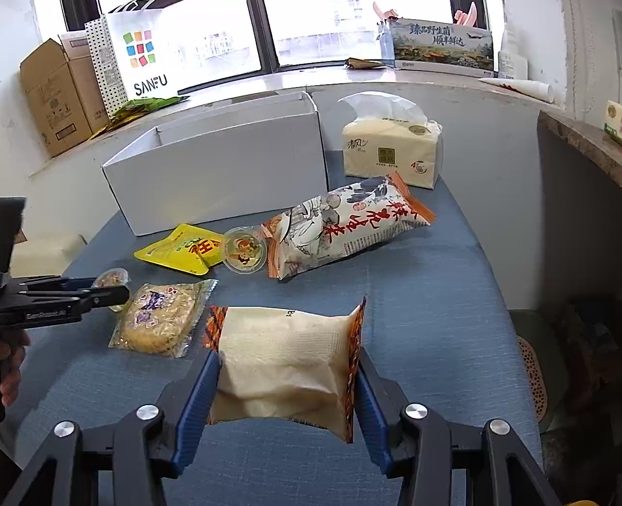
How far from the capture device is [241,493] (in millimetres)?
132

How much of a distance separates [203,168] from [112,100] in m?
0.706

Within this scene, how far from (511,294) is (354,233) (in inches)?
27.95

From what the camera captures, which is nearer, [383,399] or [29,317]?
[383,399]

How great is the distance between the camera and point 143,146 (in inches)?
16.46

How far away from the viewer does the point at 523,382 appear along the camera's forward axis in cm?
16.3

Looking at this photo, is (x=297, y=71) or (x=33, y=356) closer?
(x=33, y=356)

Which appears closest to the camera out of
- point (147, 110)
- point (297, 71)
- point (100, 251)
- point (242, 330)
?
point (242, 330)

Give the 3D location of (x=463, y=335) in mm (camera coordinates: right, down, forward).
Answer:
(121, 61, 205)

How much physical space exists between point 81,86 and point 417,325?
1001mm

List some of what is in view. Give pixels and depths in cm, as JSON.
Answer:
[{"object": "beige snack packet", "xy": [285, 355], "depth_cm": 10.9}, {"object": "tissue pack", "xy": [391, 148], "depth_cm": 36.9}, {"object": "shopping bag", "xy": [136, 57], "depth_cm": 68.7}, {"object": "white box", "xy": [213, 172], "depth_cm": 33.7}]

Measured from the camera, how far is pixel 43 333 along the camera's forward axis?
24.6 centimetres

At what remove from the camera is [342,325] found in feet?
0.374

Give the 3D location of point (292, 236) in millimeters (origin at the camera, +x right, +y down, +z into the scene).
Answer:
(-16, -15, 264)

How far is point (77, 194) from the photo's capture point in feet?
2.080

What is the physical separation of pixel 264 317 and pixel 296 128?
0.253 m

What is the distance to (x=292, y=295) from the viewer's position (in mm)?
257

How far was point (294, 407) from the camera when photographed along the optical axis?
0.100 metres
